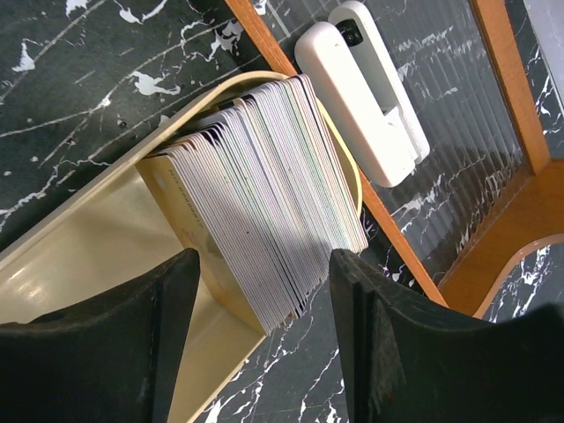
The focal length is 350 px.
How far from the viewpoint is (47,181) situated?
14.8 centimetres

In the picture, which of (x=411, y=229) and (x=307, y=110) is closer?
(x=307, y=110)

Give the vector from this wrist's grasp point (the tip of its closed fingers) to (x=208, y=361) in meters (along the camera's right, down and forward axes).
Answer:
(-0.028, 0.055, 0.020)

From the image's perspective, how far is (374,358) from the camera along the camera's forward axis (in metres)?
0.084

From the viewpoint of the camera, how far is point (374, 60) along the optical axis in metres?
0.191

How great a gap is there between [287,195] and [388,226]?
10.5 cm

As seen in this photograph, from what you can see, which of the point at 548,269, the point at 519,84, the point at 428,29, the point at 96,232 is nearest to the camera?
the point at 96,232

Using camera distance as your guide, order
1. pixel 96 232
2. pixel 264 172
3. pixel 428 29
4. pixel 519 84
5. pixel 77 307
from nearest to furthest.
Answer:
1. pixel 77 307
2. pixel 264 172
3. pixel 96 232
4. pixel 428 29
5. pixel 519 84

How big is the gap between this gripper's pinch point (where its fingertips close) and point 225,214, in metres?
0.029

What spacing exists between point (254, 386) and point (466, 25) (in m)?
0.300

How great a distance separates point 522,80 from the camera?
0.900ft

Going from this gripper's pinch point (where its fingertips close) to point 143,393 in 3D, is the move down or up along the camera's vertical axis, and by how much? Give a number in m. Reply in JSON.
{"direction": "down", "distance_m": 0.026}

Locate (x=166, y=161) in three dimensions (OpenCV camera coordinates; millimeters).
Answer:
(-41, -19, 121)

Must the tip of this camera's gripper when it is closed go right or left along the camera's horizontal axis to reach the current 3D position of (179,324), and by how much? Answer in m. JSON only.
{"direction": "left", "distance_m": 0.026}

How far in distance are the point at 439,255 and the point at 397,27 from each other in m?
0.180

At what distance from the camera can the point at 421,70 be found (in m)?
0.250

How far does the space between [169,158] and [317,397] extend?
0.685 ft

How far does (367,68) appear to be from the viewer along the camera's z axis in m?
0.194

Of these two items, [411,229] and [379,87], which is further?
[411,229]

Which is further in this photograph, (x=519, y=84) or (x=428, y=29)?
(x=519, y=84)

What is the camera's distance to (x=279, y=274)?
145mm

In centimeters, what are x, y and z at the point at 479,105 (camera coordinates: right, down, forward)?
(16.3, -9.1, 28.5)

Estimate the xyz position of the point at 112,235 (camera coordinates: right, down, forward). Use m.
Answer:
(-0.080, 0.010, 0.162)

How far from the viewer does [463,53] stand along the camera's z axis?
267 millimetres

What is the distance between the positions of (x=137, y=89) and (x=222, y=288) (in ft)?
0.331

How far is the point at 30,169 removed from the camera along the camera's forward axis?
0.474 feet

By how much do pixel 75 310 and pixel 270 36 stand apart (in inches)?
5.42
